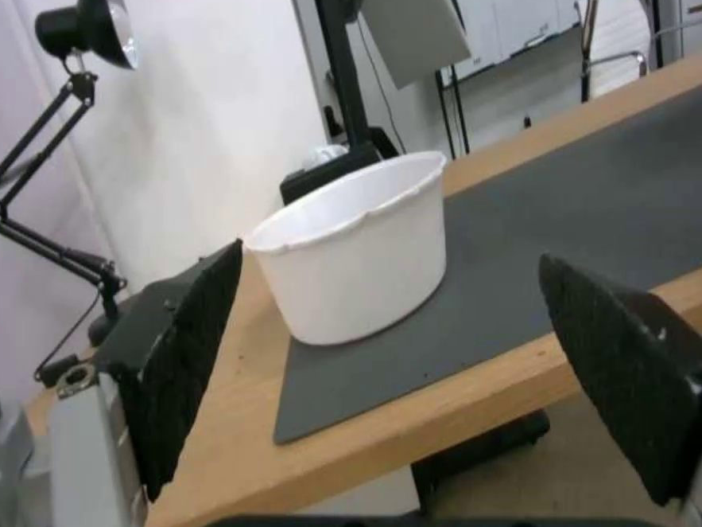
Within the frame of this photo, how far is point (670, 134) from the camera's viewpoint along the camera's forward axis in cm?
50.6

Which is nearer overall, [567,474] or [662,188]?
[662,188]

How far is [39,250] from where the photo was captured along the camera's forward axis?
2.300 feet

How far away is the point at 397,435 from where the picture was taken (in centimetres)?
27.9

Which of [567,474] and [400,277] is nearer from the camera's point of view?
[400,277]

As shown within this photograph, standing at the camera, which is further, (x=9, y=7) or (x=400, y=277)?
(x=9, y=7)

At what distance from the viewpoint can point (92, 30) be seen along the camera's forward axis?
650 mm

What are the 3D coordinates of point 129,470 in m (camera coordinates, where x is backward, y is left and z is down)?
(-0.075, 0.043, 0.030)

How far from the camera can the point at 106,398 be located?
0.242ft

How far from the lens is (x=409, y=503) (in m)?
1.153

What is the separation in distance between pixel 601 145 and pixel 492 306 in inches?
14.71

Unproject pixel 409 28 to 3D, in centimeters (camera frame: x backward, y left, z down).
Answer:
(-182.6, -27.8, -83.9)

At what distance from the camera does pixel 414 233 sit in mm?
360

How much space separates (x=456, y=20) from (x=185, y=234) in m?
1.400

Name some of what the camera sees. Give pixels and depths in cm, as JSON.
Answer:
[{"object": "bowl", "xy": [359, 247], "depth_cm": 34.1}]

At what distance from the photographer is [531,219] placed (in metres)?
0.457

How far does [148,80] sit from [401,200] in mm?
728

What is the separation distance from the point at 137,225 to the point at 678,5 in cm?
387.4
